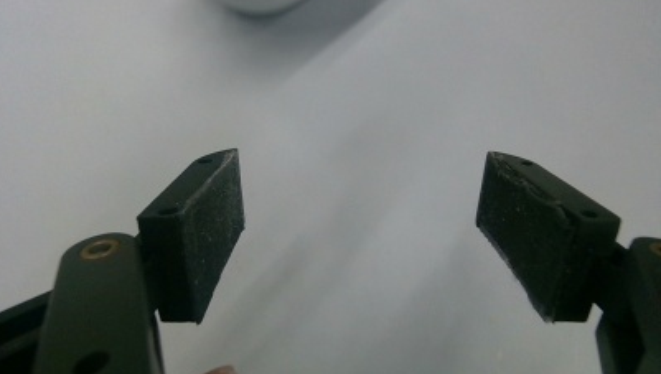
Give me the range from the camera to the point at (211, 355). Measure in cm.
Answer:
14.7 cm
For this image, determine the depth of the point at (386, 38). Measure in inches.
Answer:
8.0 in
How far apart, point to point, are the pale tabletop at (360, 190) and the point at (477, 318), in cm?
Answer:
7.8 cm
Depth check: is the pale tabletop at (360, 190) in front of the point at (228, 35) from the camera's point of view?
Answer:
Yes
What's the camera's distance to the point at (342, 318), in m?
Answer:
0.154 m
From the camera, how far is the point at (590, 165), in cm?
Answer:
18.3 cm
